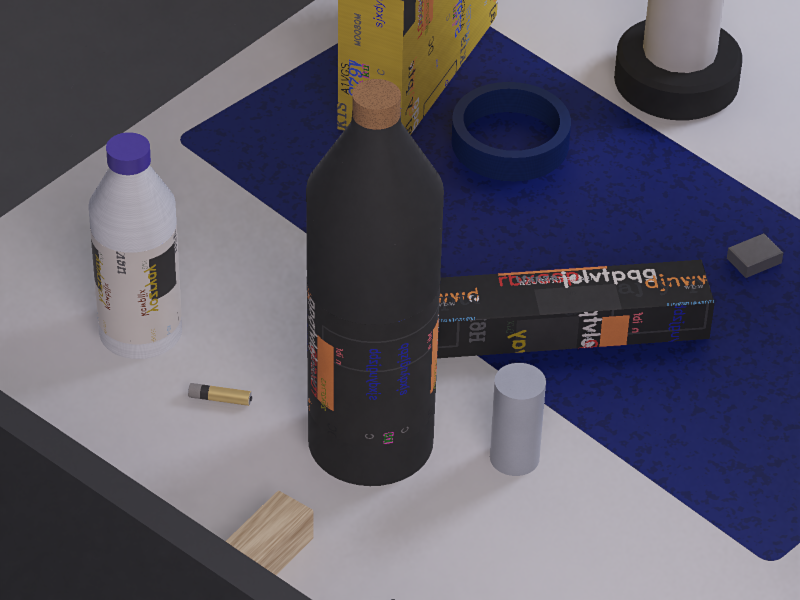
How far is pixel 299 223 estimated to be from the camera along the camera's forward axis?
1987 mm

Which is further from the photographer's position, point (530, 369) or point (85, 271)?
point (85, 271)

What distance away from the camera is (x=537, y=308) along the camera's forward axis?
73.61 inches

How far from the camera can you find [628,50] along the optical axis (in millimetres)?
2093

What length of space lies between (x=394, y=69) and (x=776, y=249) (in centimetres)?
32.2

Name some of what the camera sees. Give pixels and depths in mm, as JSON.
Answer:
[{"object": "box", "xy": [574, 308], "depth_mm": 1870}, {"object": "battery", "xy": [220, 394], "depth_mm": 1842}]

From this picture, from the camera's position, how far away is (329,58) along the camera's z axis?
2134mm

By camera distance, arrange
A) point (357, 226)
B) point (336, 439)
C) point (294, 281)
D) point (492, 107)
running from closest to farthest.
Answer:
point (357, 226) → point (336, 439) → point (294, 281) → point (492, 107)

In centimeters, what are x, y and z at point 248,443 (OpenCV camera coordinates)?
(-10.6, 10.0, 182.1)

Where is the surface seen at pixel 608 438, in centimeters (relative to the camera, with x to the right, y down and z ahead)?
(14.6, 9.7, 183.1)

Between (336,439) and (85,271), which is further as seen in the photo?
(85,271)

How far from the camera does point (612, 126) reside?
6.818 ft

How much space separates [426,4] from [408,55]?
1.64 inches

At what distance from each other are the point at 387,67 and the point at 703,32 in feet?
0.836

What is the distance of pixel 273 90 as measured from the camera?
210.3 cm

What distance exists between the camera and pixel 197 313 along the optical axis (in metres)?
1.914

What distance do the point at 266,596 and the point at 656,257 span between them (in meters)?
0.666

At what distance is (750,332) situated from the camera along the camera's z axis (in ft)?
6.268
